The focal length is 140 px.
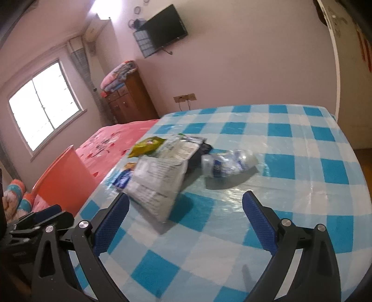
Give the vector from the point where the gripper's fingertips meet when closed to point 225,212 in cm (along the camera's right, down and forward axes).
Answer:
(5.3, 4.4, 5.3)

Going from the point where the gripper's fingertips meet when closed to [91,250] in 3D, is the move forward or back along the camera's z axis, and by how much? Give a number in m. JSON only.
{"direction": "back", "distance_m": 0.084}

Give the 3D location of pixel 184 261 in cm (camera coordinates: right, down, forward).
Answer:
(-0.3, 13.5, 14.3)

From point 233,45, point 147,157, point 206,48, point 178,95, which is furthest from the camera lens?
point 178,95

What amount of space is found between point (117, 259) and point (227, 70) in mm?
1519

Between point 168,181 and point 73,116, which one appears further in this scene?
point 73,116

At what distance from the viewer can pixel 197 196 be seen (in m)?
0.220

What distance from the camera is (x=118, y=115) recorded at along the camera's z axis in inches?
94.95

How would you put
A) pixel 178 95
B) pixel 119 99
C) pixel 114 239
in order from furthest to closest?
pixel 119 99, pixel 178 95, pixel 114 239

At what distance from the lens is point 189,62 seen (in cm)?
135.2

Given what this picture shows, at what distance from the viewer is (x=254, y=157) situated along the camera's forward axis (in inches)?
8.40

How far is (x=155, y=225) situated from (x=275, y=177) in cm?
20.2

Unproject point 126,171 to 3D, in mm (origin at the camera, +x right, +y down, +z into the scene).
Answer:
(-141, 40, 314)

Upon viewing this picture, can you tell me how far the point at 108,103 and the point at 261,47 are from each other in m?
2.630

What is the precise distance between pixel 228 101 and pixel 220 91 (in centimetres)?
12.8

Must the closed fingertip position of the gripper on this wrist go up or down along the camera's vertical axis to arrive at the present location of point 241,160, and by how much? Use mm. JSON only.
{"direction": "up", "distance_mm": 26}

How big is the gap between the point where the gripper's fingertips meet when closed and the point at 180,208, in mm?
96

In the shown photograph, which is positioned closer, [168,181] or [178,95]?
[168,181]

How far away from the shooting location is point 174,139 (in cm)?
31.3

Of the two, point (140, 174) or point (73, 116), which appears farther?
point (73, 116)

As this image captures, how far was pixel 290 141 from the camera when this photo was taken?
0.763 feet

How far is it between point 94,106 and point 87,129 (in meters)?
0.484

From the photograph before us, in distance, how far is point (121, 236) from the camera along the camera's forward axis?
195mm

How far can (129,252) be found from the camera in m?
0.169

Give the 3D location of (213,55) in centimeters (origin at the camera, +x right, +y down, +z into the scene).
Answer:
(26.1, -97.1, 115.1)

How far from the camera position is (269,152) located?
0.774ft

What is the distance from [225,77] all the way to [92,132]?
2.556 metres
